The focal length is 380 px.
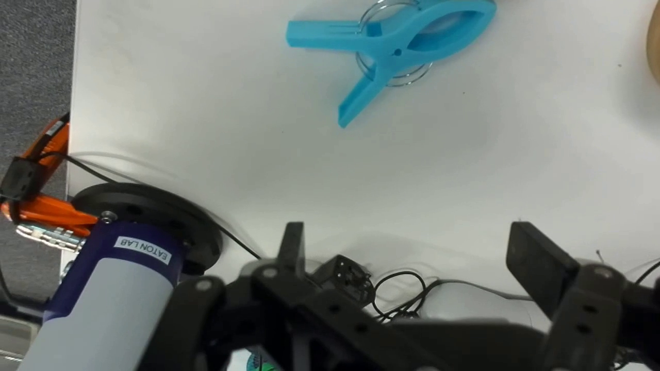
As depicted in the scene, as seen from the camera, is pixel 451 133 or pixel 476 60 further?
pixel 451 133

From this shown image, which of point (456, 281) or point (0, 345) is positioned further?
point (0, 345)

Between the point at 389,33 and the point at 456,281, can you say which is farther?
the point at 456,281

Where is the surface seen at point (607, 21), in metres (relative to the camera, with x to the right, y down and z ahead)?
(0.177, -0.106, 0.243)

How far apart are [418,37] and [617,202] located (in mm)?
287

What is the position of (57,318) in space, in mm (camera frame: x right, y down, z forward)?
(-222, 107, 307)

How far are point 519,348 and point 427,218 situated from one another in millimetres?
320

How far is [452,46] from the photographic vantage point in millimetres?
236

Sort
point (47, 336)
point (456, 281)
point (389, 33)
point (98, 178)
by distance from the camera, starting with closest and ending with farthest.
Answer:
point (389, 33), point (47, 336), point (98, 178), point (456, 281)

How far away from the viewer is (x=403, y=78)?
274 millimetres

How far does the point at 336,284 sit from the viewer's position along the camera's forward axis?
1.427ft

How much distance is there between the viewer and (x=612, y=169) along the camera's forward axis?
34.1 centimetres

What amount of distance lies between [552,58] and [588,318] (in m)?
0.231

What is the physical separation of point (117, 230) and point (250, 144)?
162mm

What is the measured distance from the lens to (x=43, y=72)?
1202mm

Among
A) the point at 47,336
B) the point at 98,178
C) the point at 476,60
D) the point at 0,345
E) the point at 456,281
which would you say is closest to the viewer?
the point at 476,60

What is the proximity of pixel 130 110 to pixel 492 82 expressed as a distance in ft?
0.912

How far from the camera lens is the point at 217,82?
280 millimetres

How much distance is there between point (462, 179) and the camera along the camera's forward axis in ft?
1.164

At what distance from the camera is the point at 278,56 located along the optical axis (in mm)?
264

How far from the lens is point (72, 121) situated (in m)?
0.307

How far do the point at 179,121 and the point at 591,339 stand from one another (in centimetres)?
30.2

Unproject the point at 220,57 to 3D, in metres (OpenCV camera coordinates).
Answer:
(-0.078, -0.090, 0.265)
